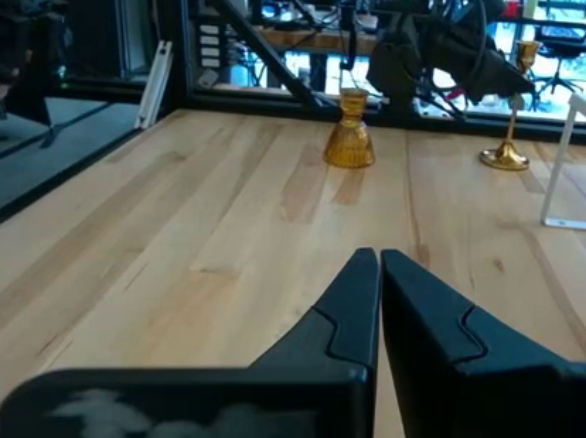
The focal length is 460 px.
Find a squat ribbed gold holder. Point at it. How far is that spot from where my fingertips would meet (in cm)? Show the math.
Where the fingertips would meet: at (389, 276), depth ≈ 10.9 cm
Squat ribbed gold holder: at (348, 149), depth ≈ 58.3 cm
Forward = object depth − fingertip depth = 58.3 − 10.9 = 47.4 cm
Right of the fingertips ≈ -0.5 cm
Down from the fingertips ≈ -8.0 cm
Distance = √(forward² + right² + down²) = √(47.4² + (-0.5)² + (-8.0)²) = 48.1 cm
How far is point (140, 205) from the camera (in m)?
0.462
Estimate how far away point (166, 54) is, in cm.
69.5
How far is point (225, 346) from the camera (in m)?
0.300
